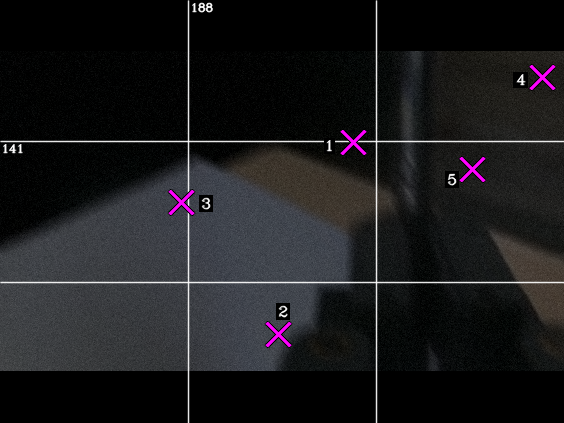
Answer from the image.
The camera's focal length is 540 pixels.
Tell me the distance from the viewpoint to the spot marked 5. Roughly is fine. 72 inches.
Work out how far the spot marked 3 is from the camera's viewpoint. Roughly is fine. 22 inches.
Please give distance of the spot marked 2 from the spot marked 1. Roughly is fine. 44 inches.
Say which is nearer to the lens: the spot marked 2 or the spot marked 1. The spot marked 2.
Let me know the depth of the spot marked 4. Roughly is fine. 53 inches.
